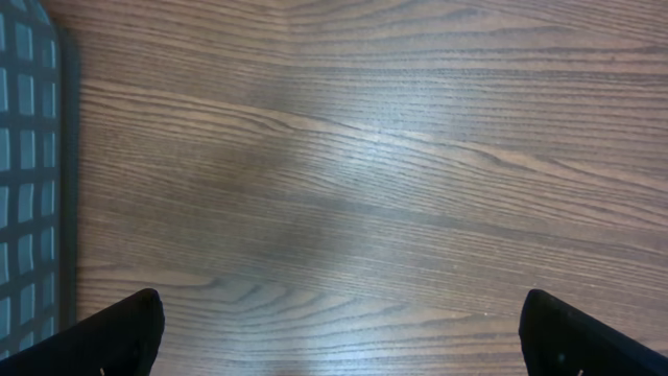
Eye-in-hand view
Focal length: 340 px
Q: I want to know how far the spot at pixel <119, 117> is from the camera. Round it.
A: Close to 0.30m.
Q: Now find how far the spot at pixel <598, 255> is from the spot at pixel <156, 89>. Round it.
A: Around 0.45m.
Q: Ranking the spot at pixel <127, 333> and the spot at pixel <156, 89> by distance from the camera, which comes out farther?
A: The spot at pixel <156, 89> lies farther out.
Q: What's the distance between the spot at pixel <506, 175> and the spot at pixel <119, 117>? Round it.
A: Roughly 0.36m.
